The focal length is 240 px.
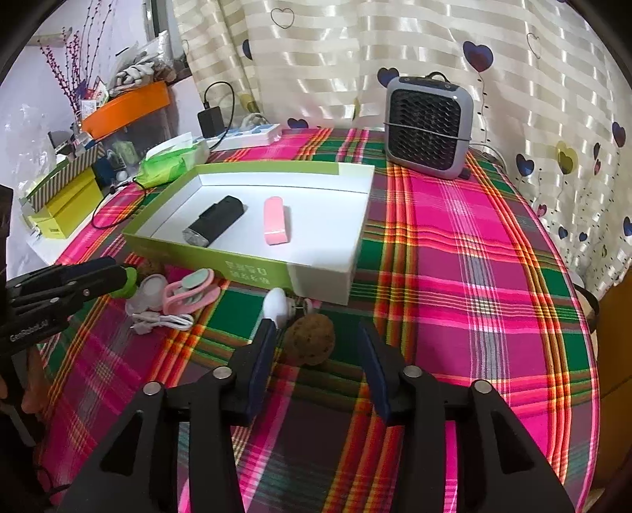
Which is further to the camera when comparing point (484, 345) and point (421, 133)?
point (421, 133)

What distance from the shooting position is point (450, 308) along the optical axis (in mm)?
152

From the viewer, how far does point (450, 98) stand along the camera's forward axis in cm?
20.0

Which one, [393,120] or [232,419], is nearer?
[232,419]

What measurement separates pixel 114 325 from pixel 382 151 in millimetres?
428

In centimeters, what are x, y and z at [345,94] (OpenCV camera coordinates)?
(6.2, -34.1, 39.9)

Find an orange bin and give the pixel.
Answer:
(126, 108)

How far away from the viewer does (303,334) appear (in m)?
0.127

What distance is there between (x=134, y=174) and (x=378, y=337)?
66.5 centimetres

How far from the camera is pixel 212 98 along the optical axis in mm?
448

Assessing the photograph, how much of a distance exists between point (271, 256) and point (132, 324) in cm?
14.1

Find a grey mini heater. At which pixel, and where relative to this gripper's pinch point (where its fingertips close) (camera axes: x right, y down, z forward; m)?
(428, 126), offset (0.141, -0.209, 0.115)

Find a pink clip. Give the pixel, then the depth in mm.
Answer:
[189, 294], 159 mm

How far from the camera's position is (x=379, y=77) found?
1.104ft

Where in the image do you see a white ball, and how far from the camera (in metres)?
(276, 306), 0.143 metres

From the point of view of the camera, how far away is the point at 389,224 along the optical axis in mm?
221

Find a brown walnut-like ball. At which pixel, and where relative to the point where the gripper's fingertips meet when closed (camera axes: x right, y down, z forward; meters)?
(310, 341), offset (-0.003, 0.005, -0.004)

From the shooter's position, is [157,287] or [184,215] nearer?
[157,287]

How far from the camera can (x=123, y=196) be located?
1.205ft

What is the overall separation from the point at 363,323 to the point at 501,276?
15.0 centimetres

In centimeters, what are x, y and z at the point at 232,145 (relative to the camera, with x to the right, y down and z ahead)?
(-16.6, -23.8, 42.6)

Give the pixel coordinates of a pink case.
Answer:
(276,220)

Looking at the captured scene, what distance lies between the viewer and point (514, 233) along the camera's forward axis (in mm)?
201
